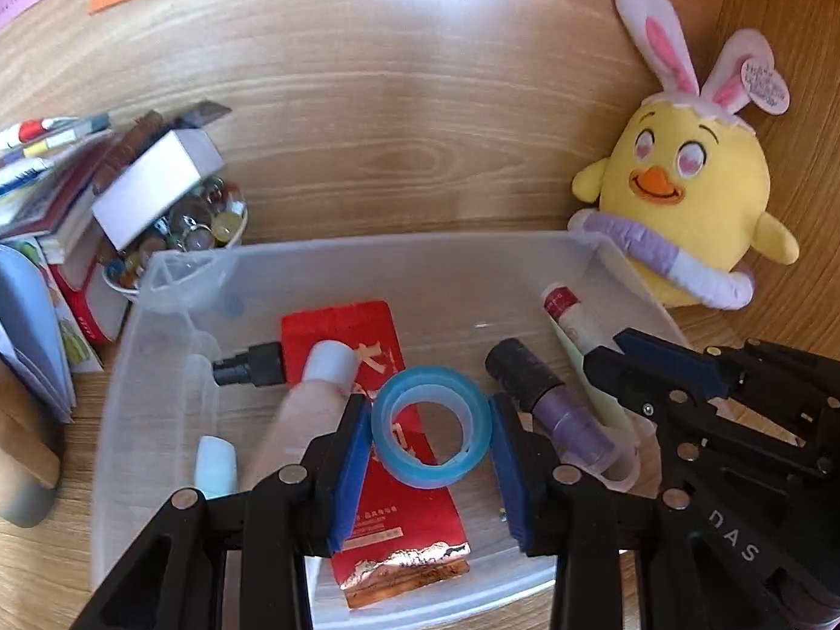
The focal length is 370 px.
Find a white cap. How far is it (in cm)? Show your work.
Position in the image: (332, 363)
Opposite edges: (308, 357), (356, 372)
Apparent size = sqrt((356 - 308)**2 + (372 - 357)**2) = 50 px
Physical size ~ 2.0 cm
Depth = focal length * physical size / apparent size = 370 * 2.0 / 50 = 14.8 cm
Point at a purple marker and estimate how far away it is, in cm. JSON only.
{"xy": [574, 431], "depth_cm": 15.5}
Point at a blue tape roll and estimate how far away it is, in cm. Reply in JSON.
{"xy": [446, 387], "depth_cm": 12.0}
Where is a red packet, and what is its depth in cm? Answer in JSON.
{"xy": [409, 540], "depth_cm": 12.1}
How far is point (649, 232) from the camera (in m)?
0.217
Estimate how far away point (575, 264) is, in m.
0.221
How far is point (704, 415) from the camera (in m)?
0.095
